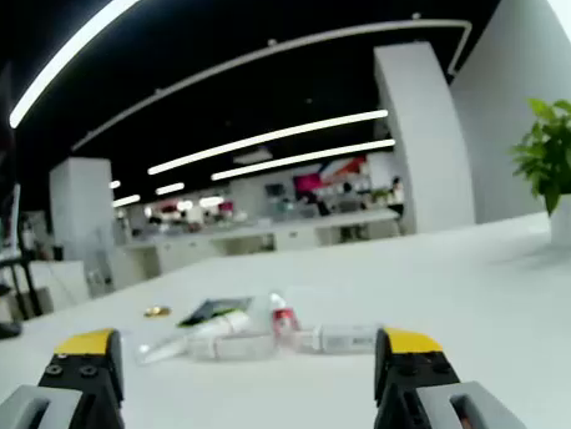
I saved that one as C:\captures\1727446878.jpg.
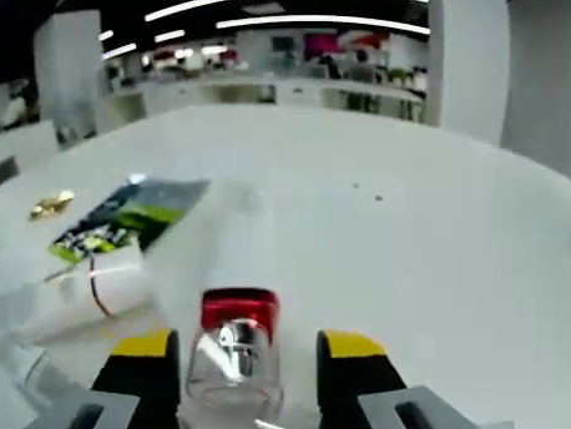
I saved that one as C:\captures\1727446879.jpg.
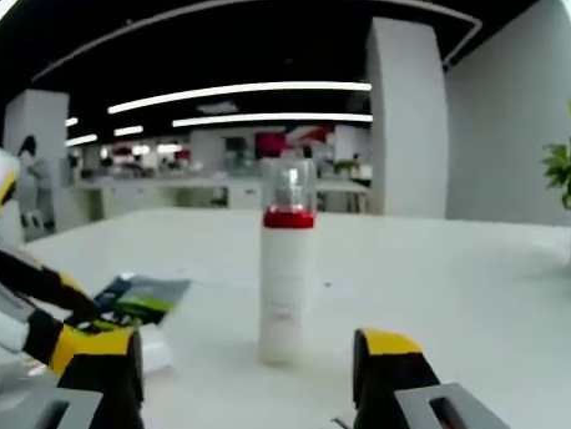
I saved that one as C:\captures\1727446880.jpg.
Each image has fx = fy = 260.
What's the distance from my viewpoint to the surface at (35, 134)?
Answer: 2566mm
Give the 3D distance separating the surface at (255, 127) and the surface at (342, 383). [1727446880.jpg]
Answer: 4734mm
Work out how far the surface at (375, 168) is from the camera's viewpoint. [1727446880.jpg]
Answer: 2708mm
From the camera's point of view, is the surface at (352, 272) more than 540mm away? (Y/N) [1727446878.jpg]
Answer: Y
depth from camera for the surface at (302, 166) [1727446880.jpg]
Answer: 182mm
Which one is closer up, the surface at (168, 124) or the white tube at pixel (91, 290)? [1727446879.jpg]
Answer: the white tube at pixel (91, 290)
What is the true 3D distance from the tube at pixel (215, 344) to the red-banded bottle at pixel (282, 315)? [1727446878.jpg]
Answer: 111mm
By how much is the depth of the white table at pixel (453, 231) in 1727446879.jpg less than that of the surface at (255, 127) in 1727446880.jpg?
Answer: 4323mm
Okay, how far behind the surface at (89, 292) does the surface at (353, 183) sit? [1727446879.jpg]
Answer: 206mm
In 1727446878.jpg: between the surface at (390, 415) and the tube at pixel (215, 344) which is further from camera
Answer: the tube at pixel (215, 344)
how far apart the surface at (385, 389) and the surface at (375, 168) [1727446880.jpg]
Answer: 2856mm
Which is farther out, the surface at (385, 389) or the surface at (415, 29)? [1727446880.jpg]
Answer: the surface at (415, 29)
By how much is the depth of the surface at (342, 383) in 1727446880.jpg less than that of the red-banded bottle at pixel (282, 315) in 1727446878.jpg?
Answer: 202mm
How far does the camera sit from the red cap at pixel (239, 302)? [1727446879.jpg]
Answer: 114mm
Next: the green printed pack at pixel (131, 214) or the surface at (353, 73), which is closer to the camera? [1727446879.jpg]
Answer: the green printed pack at pixel (131, 214)
